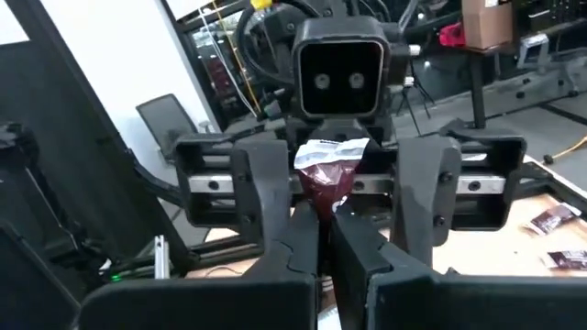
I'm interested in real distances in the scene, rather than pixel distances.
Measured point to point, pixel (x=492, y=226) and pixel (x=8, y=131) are seventy-five centimetres apart.
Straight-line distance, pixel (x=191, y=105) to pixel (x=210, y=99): twenty-five centimetres.
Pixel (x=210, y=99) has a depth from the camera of three hundred sixty-five centimetres.
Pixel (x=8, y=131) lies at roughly fifty-four centimetres from the camera.
